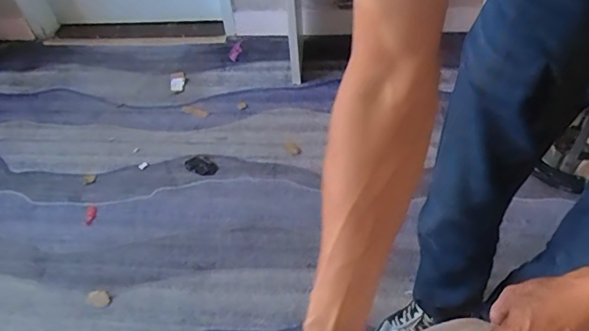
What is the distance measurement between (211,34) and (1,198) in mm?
1027

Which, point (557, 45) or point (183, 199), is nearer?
point (557, 45)

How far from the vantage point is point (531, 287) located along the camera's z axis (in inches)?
18.77

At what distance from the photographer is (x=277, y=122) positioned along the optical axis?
1.665 m

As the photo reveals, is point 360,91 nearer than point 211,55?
Yes

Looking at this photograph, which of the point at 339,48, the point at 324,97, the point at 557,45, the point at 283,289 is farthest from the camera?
the point at 339,48

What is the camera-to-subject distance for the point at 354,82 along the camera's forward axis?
394 mm

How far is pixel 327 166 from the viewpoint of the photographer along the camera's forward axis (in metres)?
0.435

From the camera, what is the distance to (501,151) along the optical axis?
630mm

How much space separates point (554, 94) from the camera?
507 millimetres

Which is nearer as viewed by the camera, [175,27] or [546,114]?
[546,114]

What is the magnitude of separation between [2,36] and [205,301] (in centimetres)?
157.5

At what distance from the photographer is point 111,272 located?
4.300 feet

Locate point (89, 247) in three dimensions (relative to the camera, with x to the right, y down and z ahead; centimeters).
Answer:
(-60.4, 24.3, 136.6)

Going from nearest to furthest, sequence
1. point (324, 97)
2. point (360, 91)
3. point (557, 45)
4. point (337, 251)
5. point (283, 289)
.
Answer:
point (360, 91) → point (337, 251) → point (557, 45) → point (283, 289) → point (324, 97)

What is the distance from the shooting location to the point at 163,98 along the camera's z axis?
182.4 centimetres

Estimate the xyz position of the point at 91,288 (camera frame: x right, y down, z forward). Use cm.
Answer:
(-55.8, 33.8, 127.3)

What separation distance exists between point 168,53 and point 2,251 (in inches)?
39.24

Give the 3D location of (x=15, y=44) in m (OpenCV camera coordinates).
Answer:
(-1.229, -0.535, 2.044)

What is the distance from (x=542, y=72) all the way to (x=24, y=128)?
1.793 m

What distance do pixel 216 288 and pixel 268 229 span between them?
0.229 meters

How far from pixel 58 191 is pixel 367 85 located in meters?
1.408

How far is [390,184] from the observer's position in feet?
1.360
